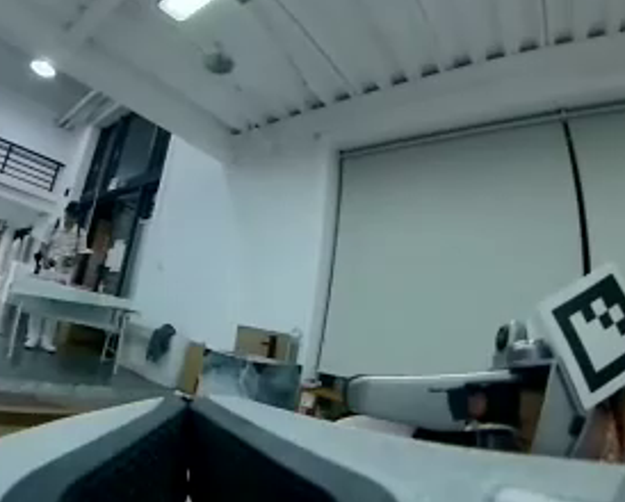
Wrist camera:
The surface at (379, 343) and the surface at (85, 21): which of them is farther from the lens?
the surface at (379, 343)

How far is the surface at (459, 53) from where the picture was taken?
Looks like 2.27 m.

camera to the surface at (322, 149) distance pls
About 2.98 m.

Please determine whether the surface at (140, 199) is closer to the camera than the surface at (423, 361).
No

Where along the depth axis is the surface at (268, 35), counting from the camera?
The surface at (268, 35) sits about 2.13 m away.

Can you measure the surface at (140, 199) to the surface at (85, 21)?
My estimate is 3.20 m.

